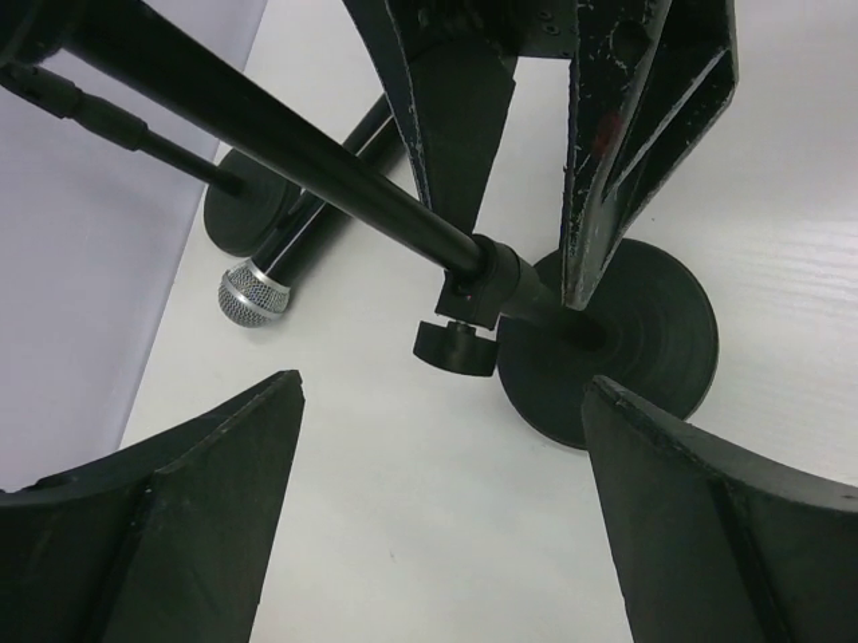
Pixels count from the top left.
In this image, the depth of the short stand at (650, 307) is roughly twenty-six centimetres.
In this image, the depth of the silver grille is roughly thirty-seven centimetres.
The silver grille is approximately five centimetres in width.
